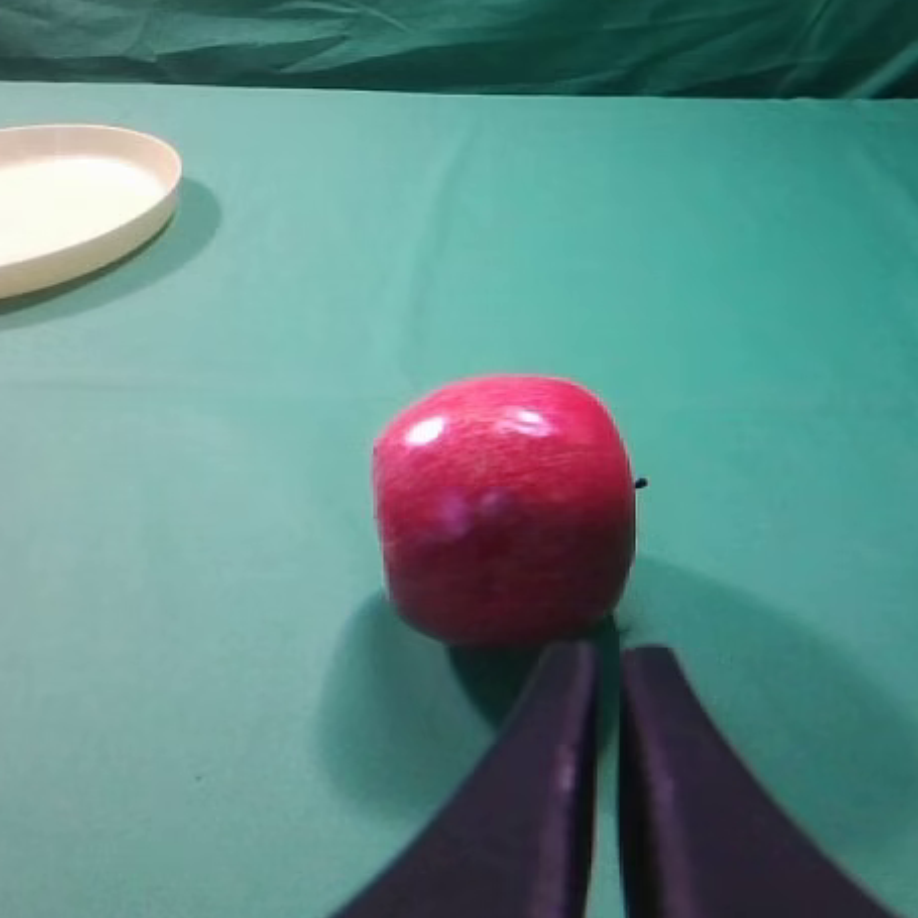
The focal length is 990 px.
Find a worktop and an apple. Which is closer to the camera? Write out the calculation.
Worktop: at (808, 335), depth ≈ 43.0 cm
Apple: at (501, 505), depth ≈ 24.2 cm
Comparison: 24.2 < 43.0
Closer to the camera: apple
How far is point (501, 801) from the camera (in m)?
0.083
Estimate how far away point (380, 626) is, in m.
0.297
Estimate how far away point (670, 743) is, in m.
0.092
